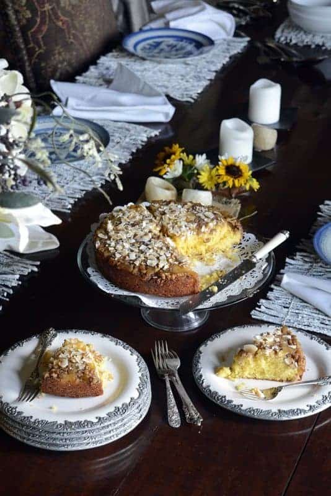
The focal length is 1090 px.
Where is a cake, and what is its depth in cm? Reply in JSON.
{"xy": [162, 245], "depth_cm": 168.3}
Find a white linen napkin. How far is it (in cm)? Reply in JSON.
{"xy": [114, 100], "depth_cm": 240.9}
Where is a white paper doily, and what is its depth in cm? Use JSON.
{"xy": [175, 302], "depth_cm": 160.2}
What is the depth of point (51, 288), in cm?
177.5
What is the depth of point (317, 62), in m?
2.705
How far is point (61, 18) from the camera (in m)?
2.614
